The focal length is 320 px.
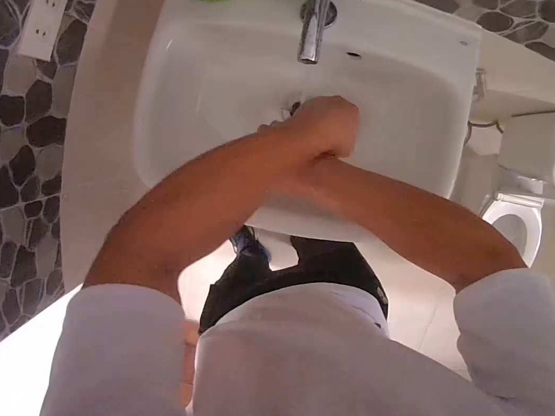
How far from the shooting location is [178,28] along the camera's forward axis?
16.28 inches

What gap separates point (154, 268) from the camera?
0.866 ft

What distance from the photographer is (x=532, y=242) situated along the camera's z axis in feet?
3.040

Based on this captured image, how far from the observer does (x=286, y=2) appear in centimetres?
39.8

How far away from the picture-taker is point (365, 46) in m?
0.416

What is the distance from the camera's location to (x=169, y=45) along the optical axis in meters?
0.419

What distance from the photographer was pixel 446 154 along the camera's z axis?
421 mm

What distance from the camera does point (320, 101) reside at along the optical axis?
0.382 metres

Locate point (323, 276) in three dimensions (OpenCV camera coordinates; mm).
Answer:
(97, 149, 690)

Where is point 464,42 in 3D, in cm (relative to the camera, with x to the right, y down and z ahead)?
(26.9, -23.9, 36.7)

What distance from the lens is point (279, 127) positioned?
0.351 m
